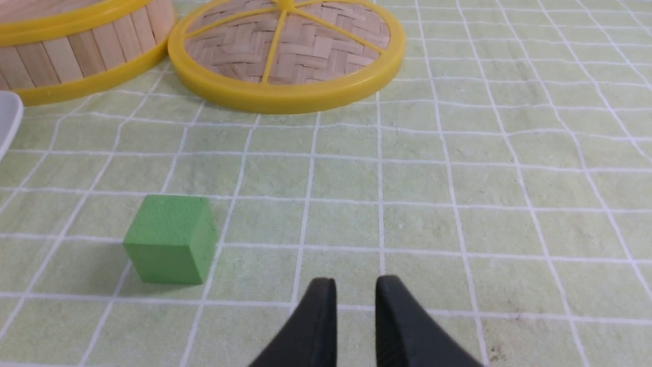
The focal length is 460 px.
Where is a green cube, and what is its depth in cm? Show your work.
Pixel: (170, 238)
Opposite edges: (125, 237), (217, 241)
Size in pixels = √((217 - 125)² + (241 - 237)²) = 92 px
Physical size ≈ 5.1 cm
Depth = focal length × physical size / size in pixels = 460 × 5.1 / 92 = 25.5 cm
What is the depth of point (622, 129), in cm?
35.4
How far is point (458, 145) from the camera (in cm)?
34.1
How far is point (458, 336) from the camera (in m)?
0.232
